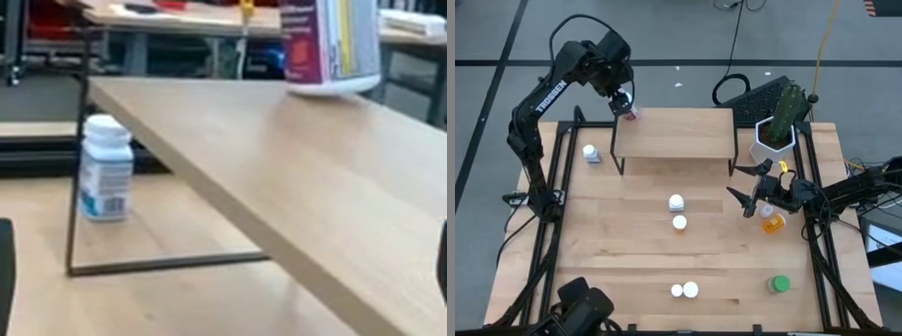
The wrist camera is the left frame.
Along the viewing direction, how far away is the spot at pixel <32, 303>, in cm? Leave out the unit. 47.0
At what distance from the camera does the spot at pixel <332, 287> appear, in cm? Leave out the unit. 24.2
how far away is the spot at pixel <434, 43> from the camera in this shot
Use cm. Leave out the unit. 291.9
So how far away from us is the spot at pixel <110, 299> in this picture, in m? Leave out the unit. 0.489
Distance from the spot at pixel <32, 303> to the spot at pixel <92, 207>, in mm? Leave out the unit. 143
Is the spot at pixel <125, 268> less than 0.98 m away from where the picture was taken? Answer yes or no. yes
